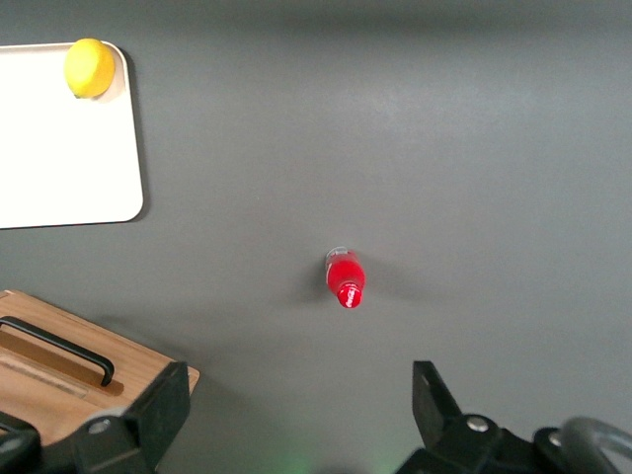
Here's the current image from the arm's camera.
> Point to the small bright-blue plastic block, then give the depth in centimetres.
Not found
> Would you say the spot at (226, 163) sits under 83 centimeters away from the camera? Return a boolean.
True
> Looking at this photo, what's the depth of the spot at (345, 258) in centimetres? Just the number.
53.9
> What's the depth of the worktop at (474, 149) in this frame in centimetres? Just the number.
56.7
